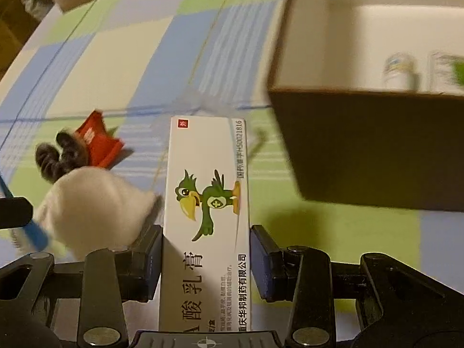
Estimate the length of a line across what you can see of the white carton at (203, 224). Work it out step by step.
Physical size ≈ 3.3 cm
Opposite edges: (163, 224), (248, 224)
Size in pixels = 248 - 163 = 85 px
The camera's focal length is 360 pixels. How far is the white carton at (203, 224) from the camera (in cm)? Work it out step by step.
Distance = focal length · physical size / size in pixels = 360 · 3.3 / 85 = 14.0 cm
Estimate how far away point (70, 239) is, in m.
0.28
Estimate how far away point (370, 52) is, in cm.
31.2
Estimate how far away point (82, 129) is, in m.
0.37
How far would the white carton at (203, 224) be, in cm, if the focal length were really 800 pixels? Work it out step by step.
Distance = focal length · physical size / size in pixels = 800 · 3.3 / 85 = 31.1 cm
